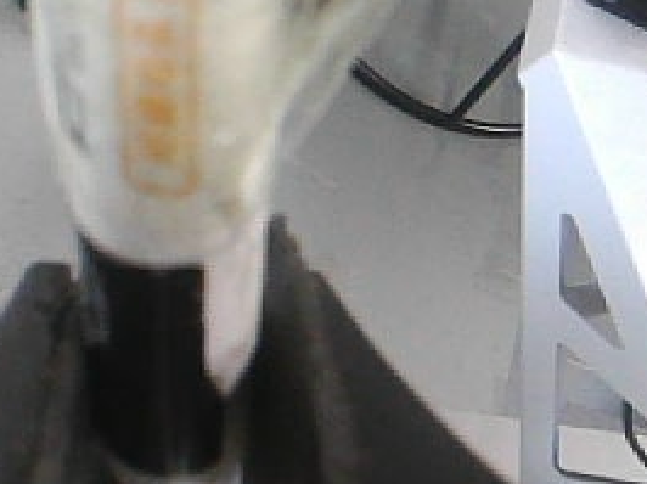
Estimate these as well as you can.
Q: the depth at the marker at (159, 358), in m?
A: 0.10 m.
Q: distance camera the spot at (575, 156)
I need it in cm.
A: 44 cm.
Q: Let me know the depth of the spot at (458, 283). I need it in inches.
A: 50 in.
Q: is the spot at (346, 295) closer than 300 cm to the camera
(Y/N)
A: Y.
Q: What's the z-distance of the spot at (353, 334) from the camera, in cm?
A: 11 cm.
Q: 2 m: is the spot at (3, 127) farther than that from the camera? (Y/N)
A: N.
